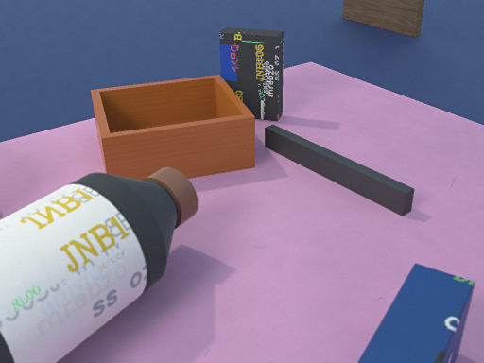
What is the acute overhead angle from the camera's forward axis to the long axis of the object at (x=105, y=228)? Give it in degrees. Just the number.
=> 36
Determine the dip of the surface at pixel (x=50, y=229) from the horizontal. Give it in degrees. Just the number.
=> 19
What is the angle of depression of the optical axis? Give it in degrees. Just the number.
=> 30
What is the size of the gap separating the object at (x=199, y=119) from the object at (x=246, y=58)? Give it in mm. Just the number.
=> 7
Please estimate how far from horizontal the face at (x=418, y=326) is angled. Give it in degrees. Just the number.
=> 0
